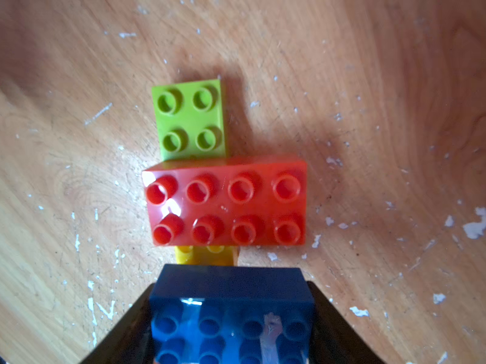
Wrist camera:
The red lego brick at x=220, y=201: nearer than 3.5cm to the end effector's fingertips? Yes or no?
No.

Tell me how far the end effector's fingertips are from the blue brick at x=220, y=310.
25mm.

